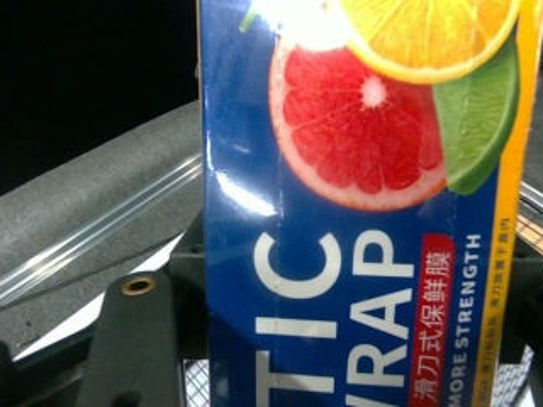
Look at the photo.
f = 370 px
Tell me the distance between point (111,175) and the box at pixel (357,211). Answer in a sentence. The direct distance between point (111,175) and the box at pixel (357,211) works out to 1.175 metres.
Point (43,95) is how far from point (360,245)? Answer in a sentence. The direct distance between point (360,245) and point (43,95) works out to 1.187 metres.
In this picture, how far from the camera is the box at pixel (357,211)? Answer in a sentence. From where the picture was taken, the box at pixel (357,211) is about 0.052 metres away.
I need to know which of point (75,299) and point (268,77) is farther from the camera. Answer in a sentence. Of the two, point (75,299) and point (268,77), the farther is point (75,299).
